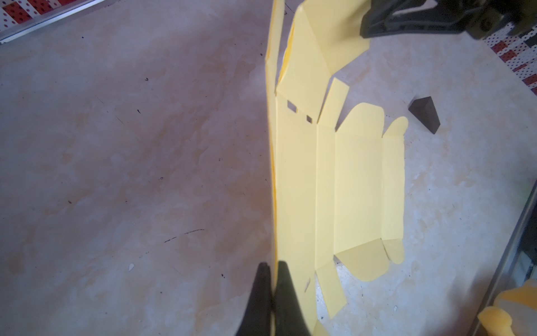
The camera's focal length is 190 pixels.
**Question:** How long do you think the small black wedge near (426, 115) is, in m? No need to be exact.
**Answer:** 0.06 metres

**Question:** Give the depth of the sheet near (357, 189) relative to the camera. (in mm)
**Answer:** 263 millimetres

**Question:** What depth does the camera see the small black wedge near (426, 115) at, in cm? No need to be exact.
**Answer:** 34 centimetres

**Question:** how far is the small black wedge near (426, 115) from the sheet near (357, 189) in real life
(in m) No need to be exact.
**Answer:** 0.21 metres

